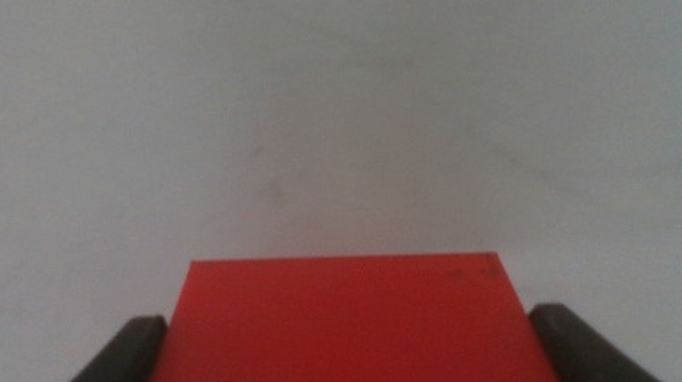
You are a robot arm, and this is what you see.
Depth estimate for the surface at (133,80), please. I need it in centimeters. Roughly 15.6 cm
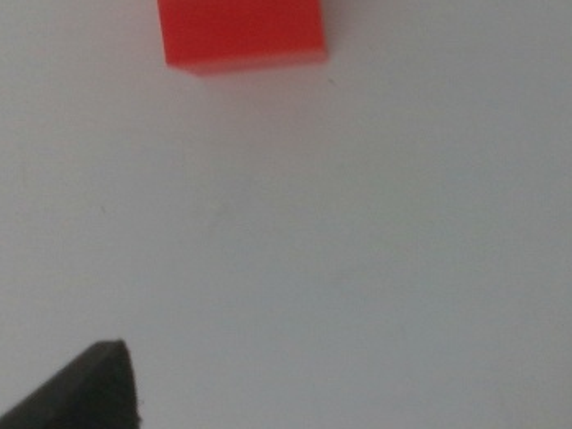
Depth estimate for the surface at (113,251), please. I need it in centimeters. Roughly 29.0 cm
